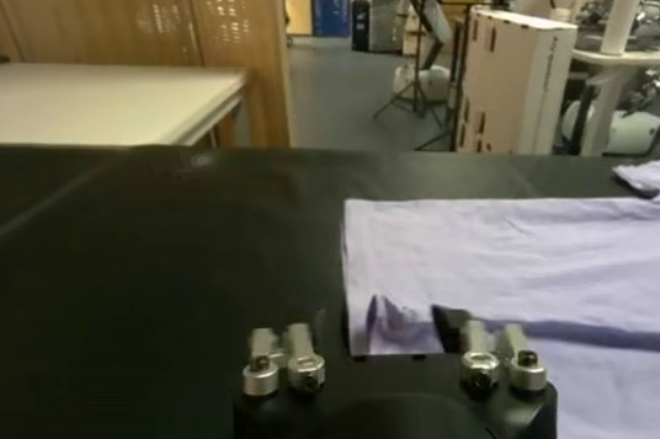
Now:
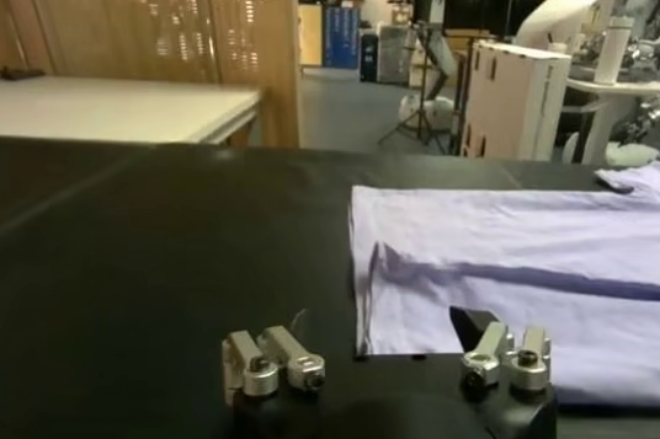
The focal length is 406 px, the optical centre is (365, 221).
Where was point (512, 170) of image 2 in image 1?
[522, 168]
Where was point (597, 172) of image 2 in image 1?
[616, 170]
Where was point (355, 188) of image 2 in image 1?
[348, 202]
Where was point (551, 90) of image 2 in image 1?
[555, 63]
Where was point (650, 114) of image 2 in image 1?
[656, 82]
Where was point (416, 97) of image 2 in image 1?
[411, 67]
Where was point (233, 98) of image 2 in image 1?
[215, 84]
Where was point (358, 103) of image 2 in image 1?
[351, 74]
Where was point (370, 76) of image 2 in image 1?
[362, 45]
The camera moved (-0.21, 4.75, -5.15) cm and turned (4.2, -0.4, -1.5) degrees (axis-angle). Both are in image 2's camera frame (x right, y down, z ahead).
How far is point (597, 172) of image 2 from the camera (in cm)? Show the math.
In image 1: (616, 170)
Lens distortion: small
Without the rotation = (616, 170) rotated by (-4.2, 0.4, 1.5) degrees = (619, 206)
Parallax in y = 206 - 172 = 34 px
Pixels from centre = 206 - 221 = -15 px
Depth = (focal length · move down - pixels from centre · move ahead) / parallax = (406 · 4.75 - (-15) · (-5.15)) / 34 = (1928.5 - 77.25) / 34 = 1851.25 / 34 = 54.4 cm
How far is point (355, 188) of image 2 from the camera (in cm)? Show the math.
In image 1: (348, 202)
Lens distortion: small
Without the rotation = (348, 202) rotated by (-4.2, 0.4, 1.5) degrees = (351, 231)
Parallax in y = 231 - 188 = 43 px
Pixels from centre = 231 - 221 = 10 px
Depth = (focal length · move down - pixels from centre · move ahead) / parallax = (406 · 4.75 - 10 · (-5.15)) / 43 = (1928.5 - (-51.5)) / 43 = 1980 / 43 = 46.0 cm
